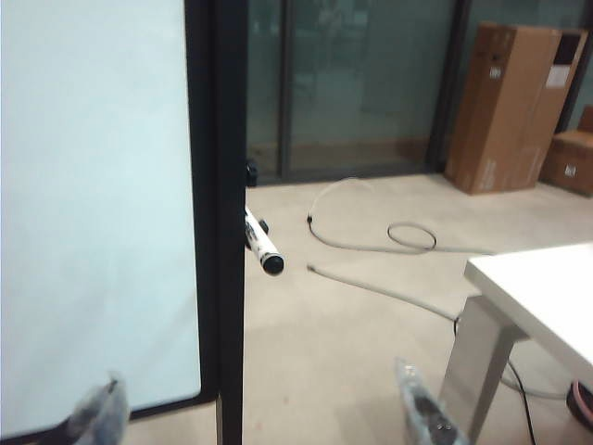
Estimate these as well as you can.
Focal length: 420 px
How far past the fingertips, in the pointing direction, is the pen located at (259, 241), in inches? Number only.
7.5
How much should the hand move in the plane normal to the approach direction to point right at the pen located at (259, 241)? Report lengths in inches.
1.0 left and 3.6 down
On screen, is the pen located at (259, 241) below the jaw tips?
no
